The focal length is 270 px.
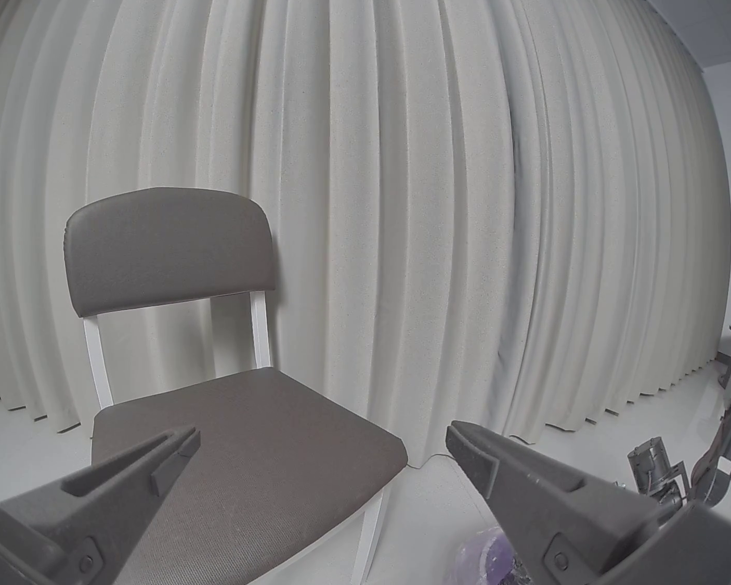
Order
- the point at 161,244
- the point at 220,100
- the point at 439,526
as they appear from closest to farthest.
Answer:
1. the point at 161,244
2. the point at 220,100
3. the point at 439,526

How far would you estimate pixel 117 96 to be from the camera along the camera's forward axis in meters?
0.443

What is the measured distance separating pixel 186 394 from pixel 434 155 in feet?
2.570

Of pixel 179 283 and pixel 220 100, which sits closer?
pixel 179 283

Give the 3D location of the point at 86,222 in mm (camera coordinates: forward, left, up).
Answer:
(268, 424, 114)

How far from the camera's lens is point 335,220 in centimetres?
68.1

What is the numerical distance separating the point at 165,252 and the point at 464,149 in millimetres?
784

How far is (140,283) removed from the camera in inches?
13.38

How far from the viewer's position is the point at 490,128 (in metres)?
0.667

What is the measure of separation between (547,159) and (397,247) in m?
0.538

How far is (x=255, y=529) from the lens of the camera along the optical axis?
0.613 ft

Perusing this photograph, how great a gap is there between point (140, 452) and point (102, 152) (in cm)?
88.1

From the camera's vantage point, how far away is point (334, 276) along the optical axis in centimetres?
72.8

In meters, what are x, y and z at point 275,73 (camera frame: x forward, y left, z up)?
(0.549, 0.209, 0.573)

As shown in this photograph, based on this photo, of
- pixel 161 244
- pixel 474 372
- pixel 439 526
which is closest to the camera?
pixel 161 244

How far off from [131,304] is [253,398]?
0.263m

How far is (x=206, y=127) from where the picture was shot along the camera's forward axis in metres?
0.528

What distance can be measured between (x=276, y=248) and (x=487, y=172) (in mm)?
609

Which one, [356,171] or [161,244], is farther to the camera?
[356,171]

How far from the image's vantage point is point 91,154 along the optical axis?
0.447m

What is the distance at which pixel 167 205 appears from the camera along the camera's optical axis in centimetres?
37.1

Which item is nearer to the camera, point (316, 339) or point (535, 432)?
point (316, 339)

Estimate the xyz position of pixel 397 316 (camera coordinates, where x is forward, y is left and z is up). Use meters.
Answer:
(0.764, -0.091, -0.067)
